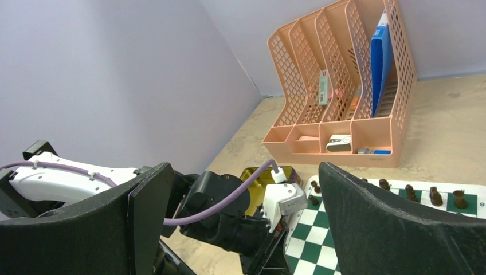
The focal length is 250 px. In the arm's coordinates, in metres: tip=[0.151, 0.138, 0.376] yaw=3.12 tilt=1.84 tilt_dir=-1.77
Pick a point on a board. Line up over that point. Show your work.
Board: at (309, 243)
Going straight down, the gripper lands: below the picture
Error right in the picture: about -0.082 m
Error up in the picture: about 0.188 m
Picture right, in the arm's axes = (cos(yaw), sin(yaw)) = (cos(3.12), sin(3.12)) = (-1.000, 0.022)
Picture up, in the arm's axes = (-sin(yaw), cos(yaw)) = (-0.022, -1.000)
Move = error right * picture right + error up * picture up = -0.082 * (-1.000, 0.022) + 0.188 * (-0.022, -1.000) = (0.078, -0.190) m
Target = tip + move = (0.151, 0.138) + (0.078, -0.190) = (0.229, -0.052) m
Length of the move = sqrt(0.078^2 + (-0.190)^2) = 0.205 m
Lined up before the move (within 0.02 m)? 0.205 >= 0.02, so no
